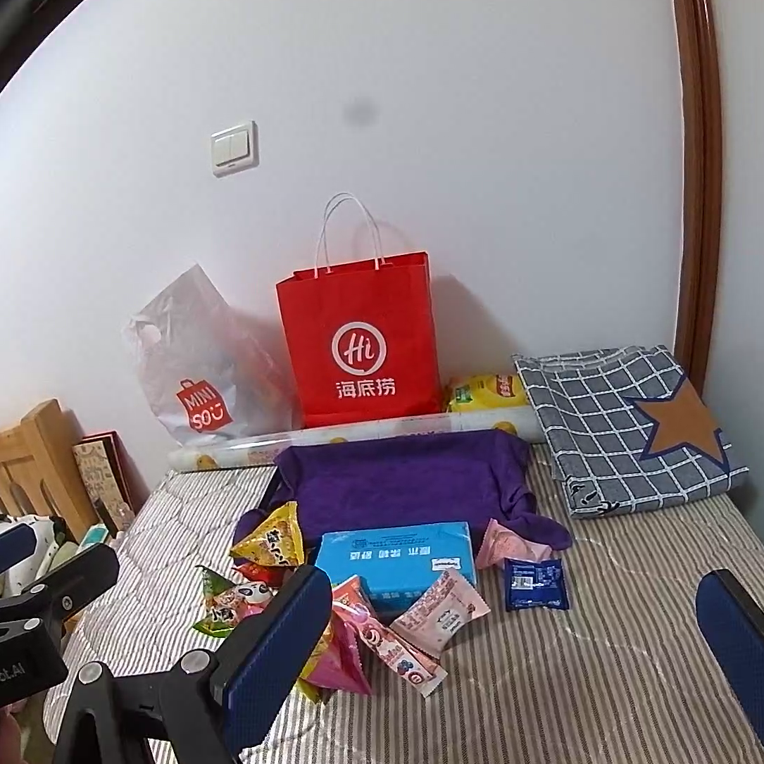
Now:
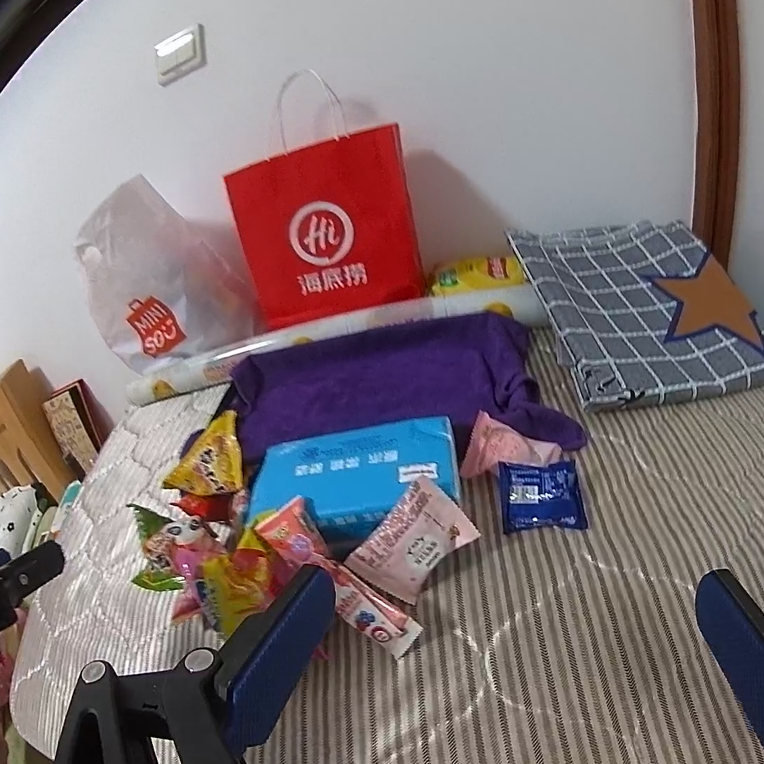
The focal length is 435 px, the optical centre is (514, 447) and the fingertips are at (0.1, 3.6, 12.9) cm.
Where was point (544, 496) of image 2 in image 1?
[537, 585]
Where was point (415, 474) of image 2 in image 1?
[444, 565]
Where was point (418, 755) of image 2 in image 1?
out of view
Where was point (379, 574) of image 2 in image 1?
[415, 635]
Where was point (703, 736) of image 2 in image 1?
[650, 758]
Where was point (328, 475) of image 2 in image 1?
[376, 561]
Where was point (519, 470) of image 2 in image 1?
[519, 565]
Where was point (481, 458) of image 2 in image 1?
[490, 555]
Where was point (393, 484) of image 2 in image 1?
[428, 571]
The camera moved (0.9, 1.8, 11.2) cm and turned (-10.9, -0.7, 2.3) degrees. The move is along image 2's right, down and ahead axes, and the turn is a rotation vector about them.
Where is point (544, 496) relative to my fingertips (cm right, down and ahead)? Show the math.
Same point in image 1: (537, 585)
Lens distortion: small
Corrected for the turn = (537, 585) rotated by (10.9, 0.7, -2.3) degrees = (545, 497)
Shift in x = 545 − 544 = 1 px, too small to triangulate
Estimated depth ≈ 30.5 cm
Right of the camera = (x − centre x) × depth ÷ focal length = (544 − 514) × 30.5 ÷ 435 = 2.1 cm
Down from the camera = (y − centre y) × depth ÷ focal length = (496 − 447) × 30.5 ÷ 435 = 3.4 cm
Offset = (right, down, depth) − fingertips = (2.1, 3.4, 30.5) − (0.1, 3.6, 12.9) = (2.0, -0.2, 17.6) cm
Between the fingers? no
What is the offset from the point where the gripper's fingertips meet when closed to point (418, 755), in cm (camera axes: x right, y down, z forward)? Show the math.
Same point in image 1: out of view, so can't triangulate
Estimated depth ≈ 19.9 cm
Right of the camera ≈ -5.5 cm
Down from the camera ≈ 17.7 cm
Offset = (right, down, depth) − fingertips = (-5.5, 17.7, 19.9) − (0.1, 3.6, 12.9) = (-5.6, 14.1, 7.0) cm
Between the fingers? no
